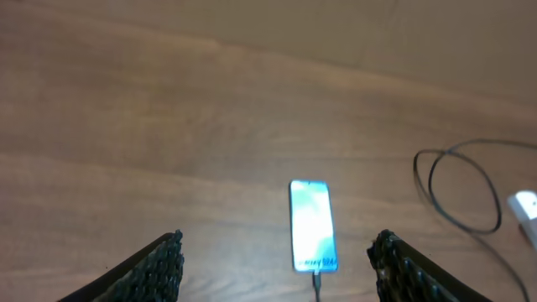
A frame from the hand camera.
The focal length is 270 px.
What depth does the camera see the phone @ [312, 225] at (inches)?
19.0 inches.
Right or left: which way to slide the gripper toward the phone @ [312, 225]?
Right.
